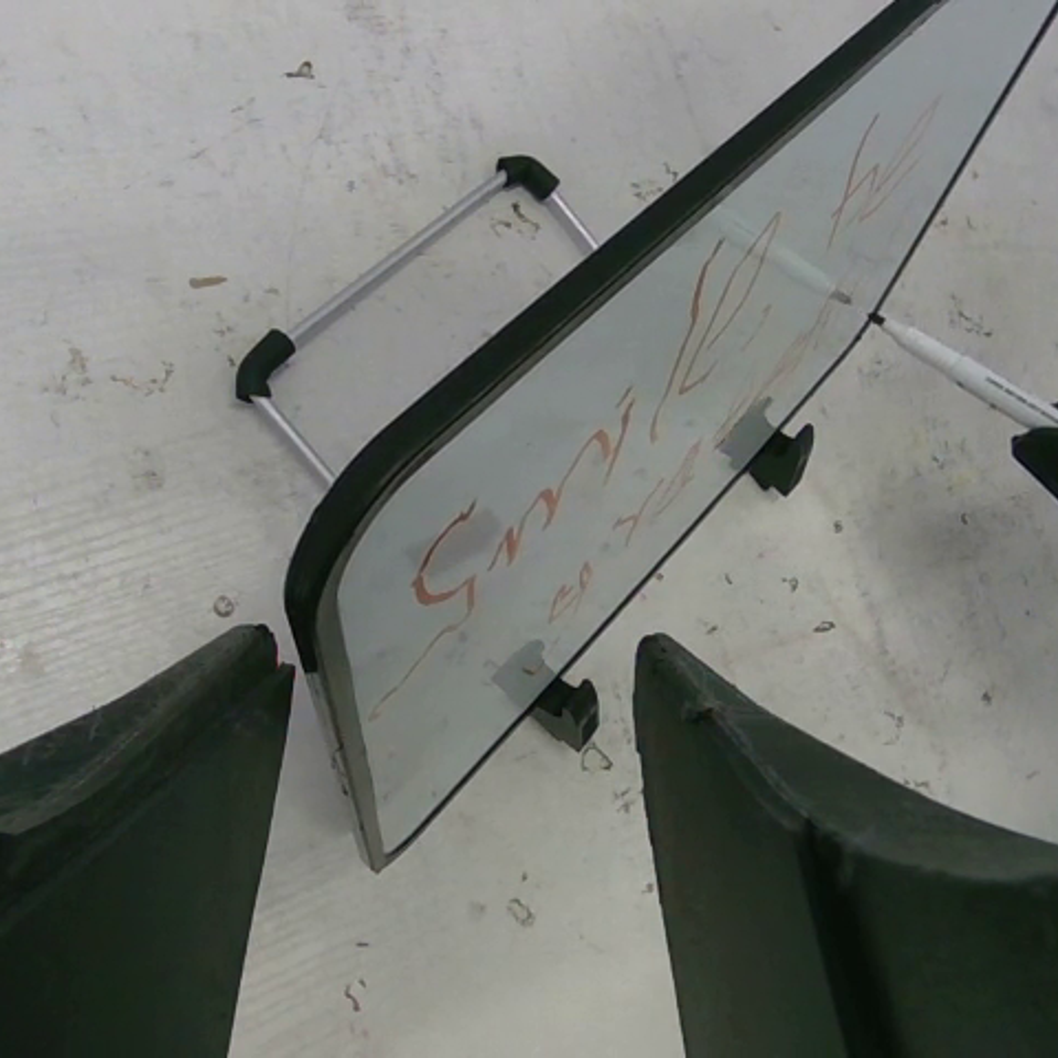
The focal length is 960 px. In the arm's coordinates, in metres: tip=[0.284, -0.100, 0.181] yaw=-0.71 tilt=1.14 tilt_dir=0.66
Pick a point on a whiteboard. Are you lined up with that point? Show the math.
Whiteboard: pixel (508, 512)
Where the gripper would land if lowered vertically: (415, 658)
Offset right in the picture ≈ 0.010 m
Offset up in the picture ≈ 0.024 m
Picture right, in the arm's axes = (cos(yaw), sin(yaw)) = (cos(-0.71), sin(-0.71)) = (0.758, -0.652)
Picture up, in the arm's axes = (-sin(yaw), cos(yaw)) = (0.652, 0.758)
Move = offset right × picture right + offset up × picture up = 0.010 × (0.758, -0.652) + 0.024 × (0.652, 0.758) = (0.023, 0.012) m
Goal = tip + move = (0.284, -0.100) + (0.023, 0.012) = (0.307, -0.088) m
Distance to move = √(0.023² + 0.012²) = 0.026 m
Lined up (within 0.02 m)? 0.026 ≥ 0.02, so no
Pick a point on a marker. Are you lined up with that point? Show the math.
Marker: pixel (1032, 413)
Where the gripper would land if lowered vertically: (415, 658)
Offset right in the picture ≈ 0.237 m
Offset up in the picture ≈ 0.098 m
Picture right, in the arm's axes = (cos(yaw), sin(yaw)) = (cos(-0.71), sin(-0.71)) = (0.758, -0.652)
Picture up, in the arm's axes = (-sin(yaw), cos(yaw)) = (0.652, 0.758)
Move = offset right × picture right + offset up × picture up = 0.237 × (0.758, -0.652) + 0.098 × (0.652, 0.758) = (0.244, -0.080) m
Goal = tip + move = (0.284, -0.100) + (0.244, -0.080) = (0.528, -0.180) m
Distance to move = √(0.244² + (-0.080)²) = 0.257 m
Lined up (within 0.02 m)? 0.257 ≥ 0.02, so no
